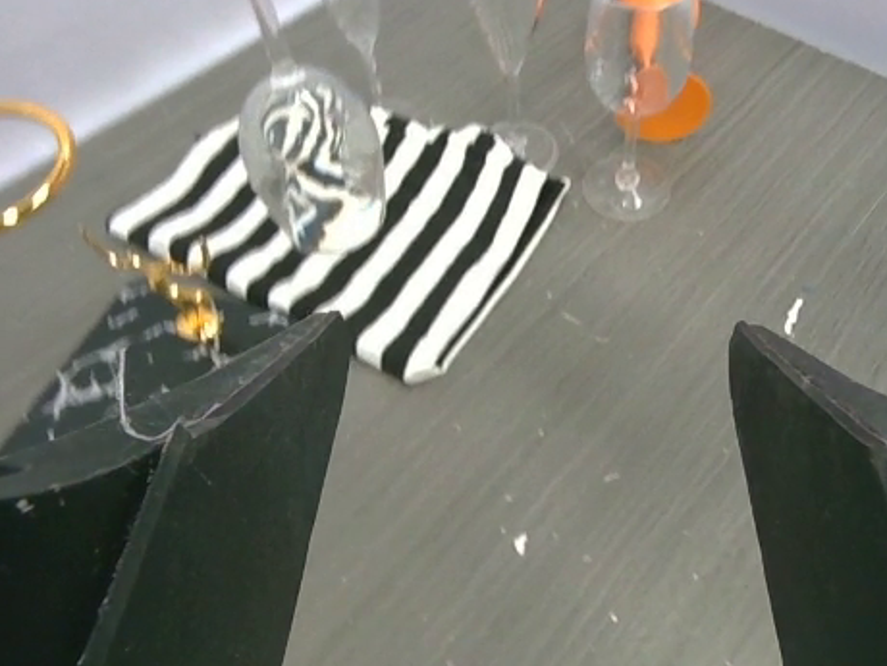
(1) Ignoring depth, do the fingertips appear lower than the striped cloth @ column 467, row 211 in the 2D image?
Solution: yes
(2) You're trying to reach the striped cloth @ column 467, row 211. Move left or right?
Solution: left
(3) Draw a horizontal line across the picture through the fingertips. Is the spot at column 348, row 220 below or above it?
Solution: above
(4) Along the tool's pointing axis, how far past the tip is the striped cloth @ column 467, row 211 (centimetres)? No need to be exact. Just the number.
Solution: 30
